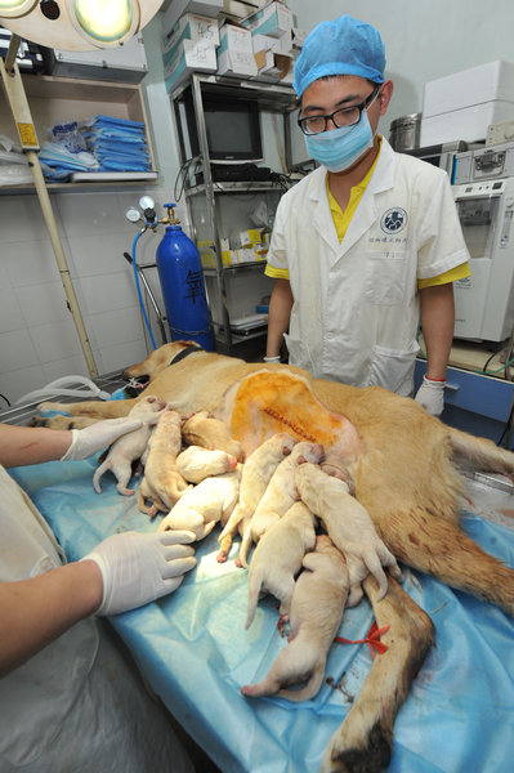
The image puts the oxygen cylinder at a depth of 1583 millimetres.
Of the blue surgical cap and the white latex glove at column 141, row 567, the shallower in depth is the white latex glove.
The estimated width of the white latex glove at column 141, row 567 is 109 millimetres.
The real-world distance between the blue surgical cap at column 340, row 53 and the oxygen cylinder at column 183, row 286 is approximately 903 millimetres.
